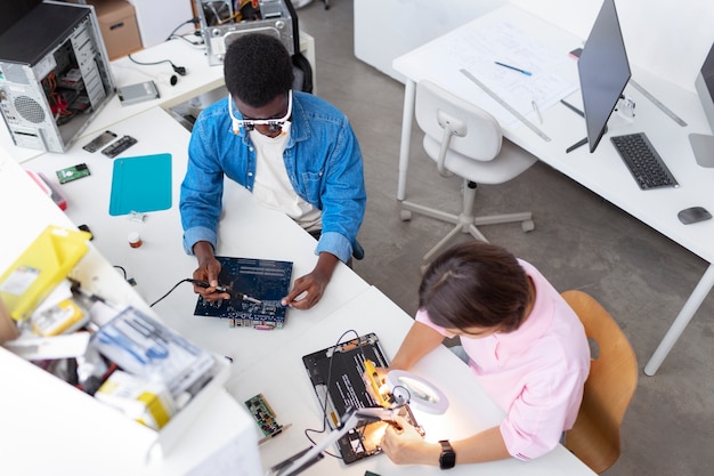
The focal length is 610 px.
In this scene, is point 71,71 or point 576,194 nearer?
point 71,71

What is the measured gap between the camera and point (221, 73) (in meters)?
2.46

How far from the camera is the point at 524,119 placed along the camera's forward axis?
2.36 metres

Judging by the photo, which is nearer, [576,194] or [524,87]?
[524,87]

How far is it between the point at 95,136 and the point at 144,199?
422 mm

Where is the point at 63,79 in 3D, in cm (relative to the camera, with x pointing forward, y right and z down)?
(214, -103, -56)

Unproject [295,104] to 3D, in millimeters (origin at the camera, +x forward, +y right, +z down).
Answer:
(1710, -172, -375)

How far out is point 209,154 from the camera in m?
1.80

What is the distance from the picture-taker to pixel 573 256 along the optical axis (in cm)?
285

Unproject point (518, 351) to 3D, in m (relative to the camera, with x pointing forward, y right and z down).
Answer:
(1.34, 0.36, 0.25)

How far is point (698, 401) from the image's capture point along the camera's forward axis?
2355mm

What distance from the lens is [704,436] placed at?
2254 millimetres

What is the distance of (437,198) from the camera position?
3.12 metres

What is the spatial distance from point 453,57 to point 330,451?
1.86m

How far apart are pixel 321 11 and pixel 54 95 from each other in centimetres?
272

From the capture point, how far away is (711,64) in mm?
2256

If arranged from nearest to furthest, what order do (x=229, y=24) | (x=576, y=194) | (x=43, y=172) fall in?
(x=43, y=172) → (x=229, y=24) → (x=576, y=194)

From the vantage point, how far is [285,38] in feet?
8.04

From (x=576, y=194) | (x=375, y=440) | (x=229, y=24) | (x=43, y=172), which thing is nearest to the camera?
(x=375, y=440)

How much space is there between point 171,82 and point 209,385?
1.81 meters

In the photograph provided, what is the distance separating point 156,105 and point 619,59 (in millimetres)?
1649

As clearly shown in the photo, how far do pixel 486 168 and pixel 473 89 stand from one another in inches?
12.8

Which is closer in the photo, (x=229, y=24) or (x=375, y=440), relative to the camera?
(x=375, y=440)
